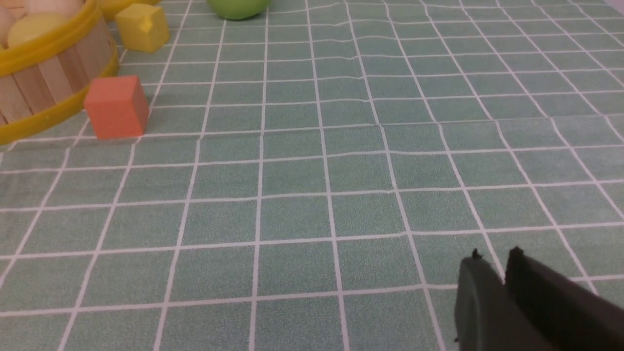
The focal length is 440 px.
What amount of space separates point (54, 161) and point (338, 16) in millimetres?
337

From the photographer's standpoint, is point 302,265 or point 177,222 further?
point 177,222

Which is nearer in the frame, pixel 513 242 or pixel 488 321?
pixel 488 321

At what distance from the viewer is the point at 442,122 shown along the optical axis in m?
0.366

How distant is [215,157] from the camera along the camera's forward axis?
13.21 inches

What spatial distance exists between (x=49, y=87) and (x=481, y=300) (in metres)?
0.373

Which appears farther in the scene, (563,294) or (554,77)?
(554,77)

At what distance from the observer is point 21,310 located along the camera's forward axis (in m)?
0.243

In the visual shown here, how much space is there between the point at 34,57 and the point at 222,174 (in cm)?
16.7

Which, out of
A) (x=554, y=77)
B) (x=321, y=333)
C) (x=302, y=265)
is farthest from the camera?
(x=554, y=77)

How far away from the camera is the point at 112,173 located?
322 mm

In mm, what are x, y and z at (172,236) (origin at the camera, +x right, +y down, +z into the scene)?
(-94, 33, 280)

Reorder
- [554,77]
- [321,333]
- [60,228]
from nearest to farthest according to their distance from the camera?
[321,333] → [60,228] → [554,77]

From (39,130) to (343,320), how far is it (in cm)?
29.3

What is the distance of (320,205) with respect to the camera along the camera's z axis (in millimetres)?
298

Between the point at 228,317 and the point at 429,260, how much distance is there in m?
0.121

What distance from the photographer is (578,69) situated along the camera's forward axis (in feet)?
1.395

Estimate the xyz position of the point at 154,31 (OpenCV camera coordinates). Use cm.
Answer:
(-16.8, -15.3, 44.8)

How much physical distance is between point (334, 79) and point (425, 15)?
177mm

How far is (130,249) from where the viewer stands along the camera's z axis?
0.894 ft

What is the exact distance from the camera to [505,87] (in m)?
0.404

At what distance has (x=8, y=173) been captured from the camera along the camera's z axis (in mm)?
323

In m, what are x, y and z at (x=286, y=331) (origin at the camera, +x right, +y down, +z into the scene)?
(-0.018, 0.078, 0.233)
